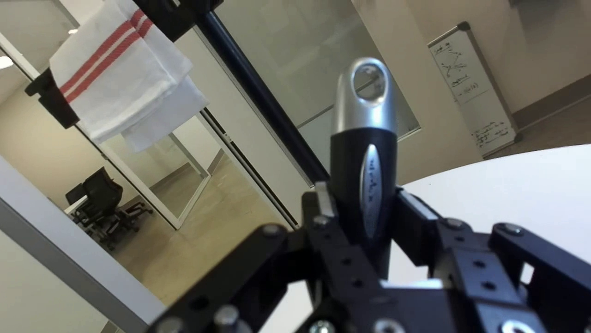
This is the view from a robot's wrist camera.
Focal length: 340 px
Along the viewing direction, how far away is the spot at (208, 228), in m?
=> 3.05
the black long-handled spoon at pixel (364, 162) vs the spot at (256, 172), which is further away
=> spot at (256, 172)
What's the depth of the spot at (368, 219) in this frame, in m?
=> 0.14
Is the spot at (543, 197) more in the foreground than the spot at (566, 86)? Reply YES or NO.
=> YES
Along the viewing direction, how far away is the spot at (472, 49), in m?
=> 1.50
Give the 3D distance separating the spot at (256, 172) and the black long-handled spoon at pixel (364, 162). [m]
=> 1.68
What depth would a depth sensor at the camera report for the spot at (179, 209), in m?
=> 3.91
